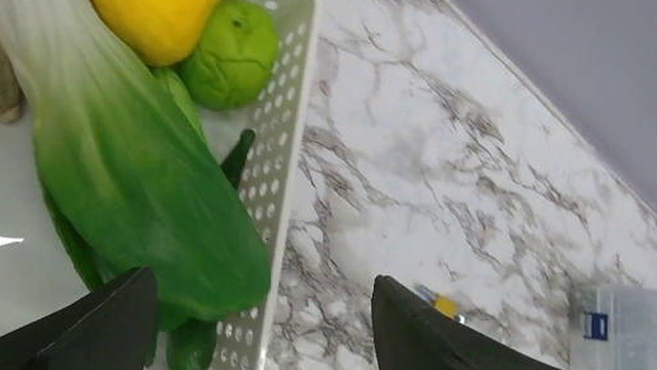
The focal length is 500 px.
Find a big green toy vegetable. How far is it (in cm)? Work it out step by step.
Pixel: (131, 178)
Edge pixels: (33, 143), (148, 70)
Span in pixels = sqrt((148 - 33)^2 + (143 - 70)^2) = 136 px
Actual span ≈ 6.2 cm
Depth = focal length * actual span / span in pixels = 500 * 6.2 / 136 = 22.8 cm
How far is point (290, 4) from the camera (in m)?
0.315
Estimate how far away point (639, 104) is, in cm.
47.4
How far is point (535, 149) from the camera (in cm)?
50.6
